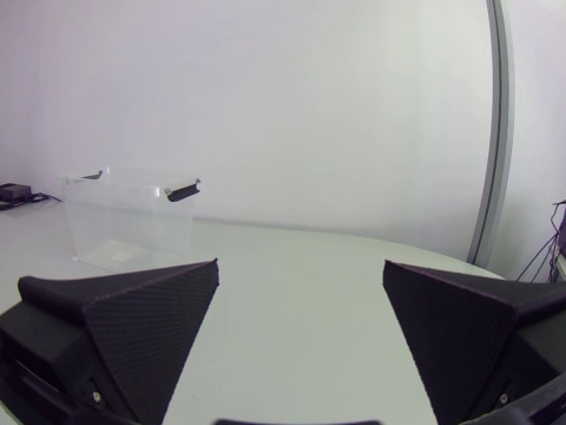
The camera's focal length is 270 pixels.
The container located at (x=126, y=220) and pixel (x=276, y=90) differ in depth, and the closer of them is the container located at (x=126, y=220).
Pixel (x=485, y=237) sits 57.1 cm from the camera.
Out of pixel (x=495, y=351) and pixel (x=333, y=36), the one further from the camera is pixel (x=333, y=36).
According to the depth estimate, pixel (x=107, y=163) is 79.1 cm from the camera.
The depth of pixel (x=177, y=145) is 77.3 cm.
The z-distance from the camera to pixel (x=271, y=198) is 80.9 cm.
